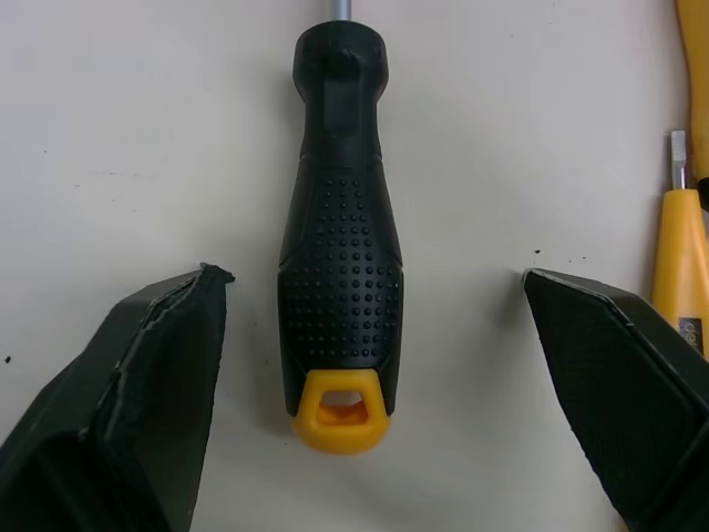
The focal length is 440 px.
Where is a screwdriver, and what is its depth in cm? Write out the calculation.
Pixel: (341, 254)
Opposite edges: (284, 237), (397, 237)
Size in pixels = 397 - 284 = 113 px
True size ≈ 2.2 cm
Depth = focal length * true size / size in pixels = 440 * 2.2 / 113 = 8.6 cm
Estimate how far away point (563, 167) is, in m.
0.106
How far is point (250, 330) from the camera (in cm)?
9.8
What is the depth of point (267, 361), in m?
0.097
